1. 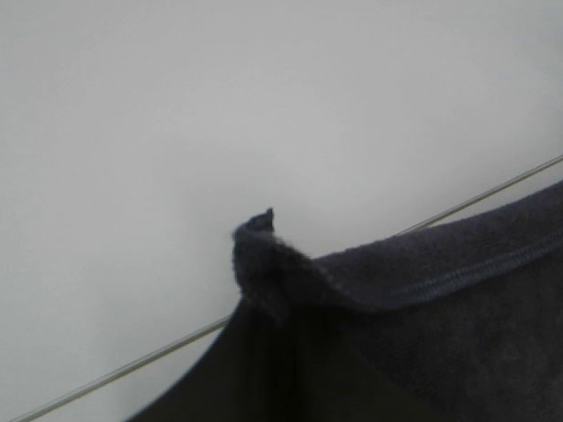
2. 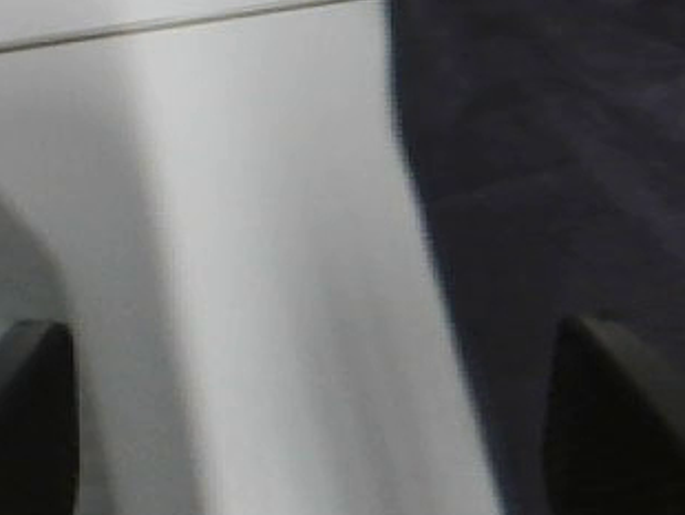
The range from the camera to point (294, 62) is 0.432 meters.
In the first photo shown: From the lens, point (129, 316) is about 0.258 meters away.
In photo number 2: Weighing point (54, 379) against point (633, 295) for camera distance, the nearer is point (54, 379).
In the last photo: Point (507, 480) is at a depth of 0.404 meters.
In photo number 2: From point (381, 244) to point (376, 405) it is 0.059 meters.
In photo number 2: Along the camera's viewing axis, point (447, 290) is 0.416 meters out.
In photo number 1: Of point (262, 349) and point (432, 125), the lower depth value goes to point (262, 349).
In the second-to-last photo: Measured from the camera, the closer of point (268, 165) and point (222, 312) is point (222, 312).
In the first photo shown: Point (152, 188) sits 0.313 meters from the camera.
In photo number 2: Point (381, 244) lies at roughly 0.419 meters from the camera.
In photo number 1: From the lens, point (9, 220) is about 0.305 meters away.
